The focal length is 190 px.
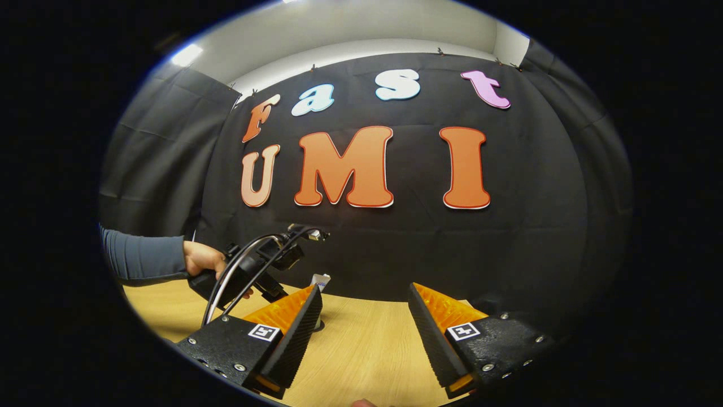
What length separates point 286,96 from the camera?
0.716 metres

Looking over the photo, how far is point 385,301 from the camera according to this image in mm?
547

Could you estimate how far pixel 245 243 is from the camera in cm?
71.8

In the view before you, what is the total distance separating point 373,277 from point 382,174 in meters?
0.370

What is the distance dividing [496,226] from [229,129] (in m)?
1.465

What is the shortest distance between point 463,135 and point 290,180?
0.625 m

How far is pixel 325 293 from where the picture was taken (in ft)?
1.968

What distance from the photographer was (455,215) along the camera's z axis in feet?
1.546

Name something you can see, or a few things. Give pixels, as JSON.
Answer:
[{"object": "grey sleeve", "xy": [141, 260]}]

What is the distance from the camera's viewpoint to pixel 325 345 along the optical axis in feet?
0.950

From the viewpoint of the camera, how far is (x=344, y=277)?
0.577 meters

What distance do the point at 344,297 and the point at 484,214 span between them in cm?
55.9

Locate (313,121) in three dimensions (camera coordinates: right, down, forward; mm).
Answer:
(-208, -401, 629)

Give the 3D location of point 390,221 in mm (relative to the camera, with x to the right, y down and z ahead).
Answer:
(72, 38, 526)

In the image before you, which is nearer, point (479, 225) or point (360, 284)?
point (479, 225)

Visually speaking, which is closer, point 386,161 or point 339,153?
point 386,161

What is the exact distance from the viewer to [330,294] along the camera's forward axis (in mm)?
595

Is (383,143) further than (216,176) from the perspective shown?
No
